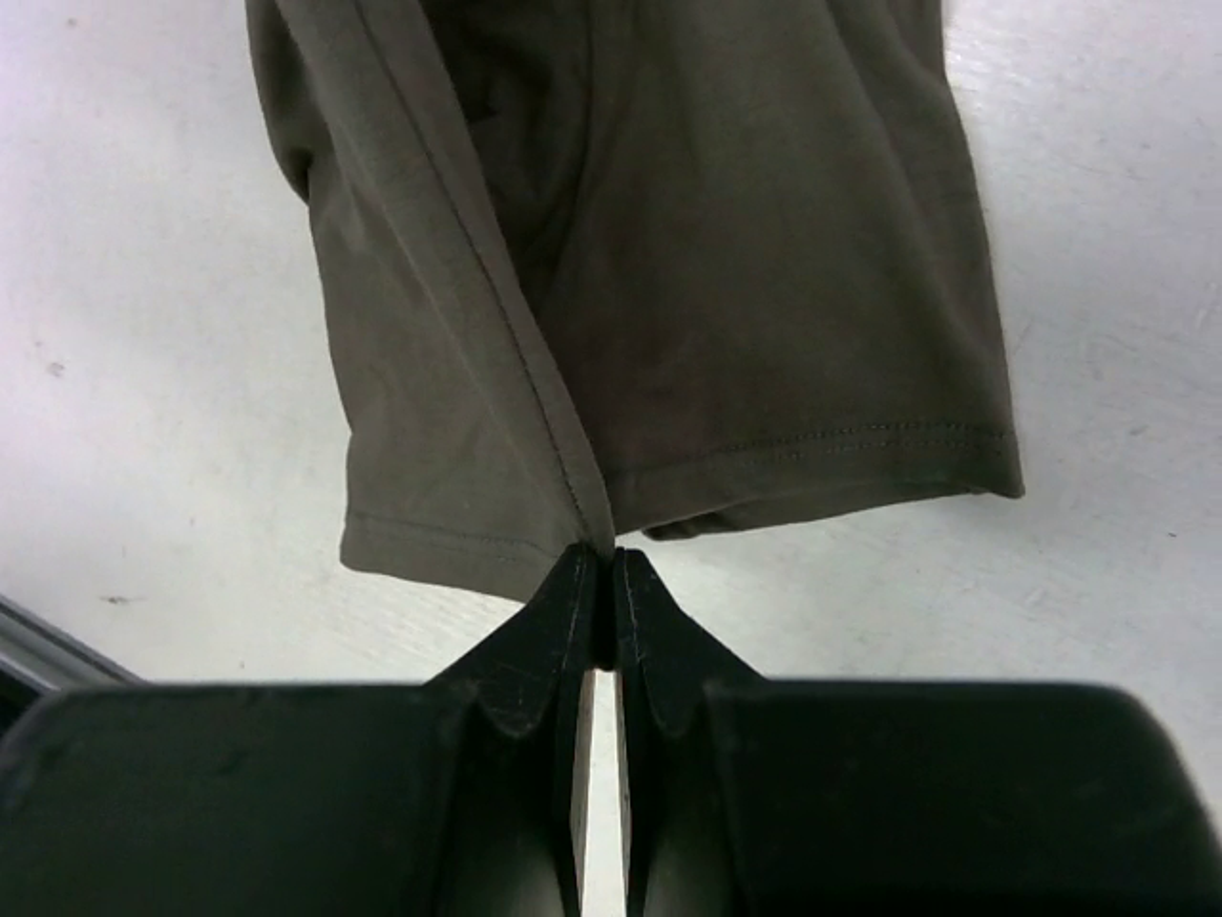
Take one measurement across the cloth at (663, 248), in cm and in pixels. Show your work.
True size ≈ 17.8 cm
Opposite edges: (327, 309), (975, 193)
Size in the image = √((975 − 327)² + (309 − 193)²) = 658 px
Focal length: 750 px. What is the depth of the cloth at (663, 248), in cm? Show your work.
Distance = focal length × true size / size in the image = 750 × 17.8 / 658 = 20.3 cm
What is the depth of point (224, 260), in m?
0.253
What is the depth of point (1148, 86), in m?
0.158
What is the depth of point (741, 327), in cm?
19.1
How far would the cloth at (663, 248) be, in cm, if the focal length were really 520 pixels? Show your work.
Distance = focal length × true size / size in the image = 520 × 17.8 / 658 = 14.1 cm
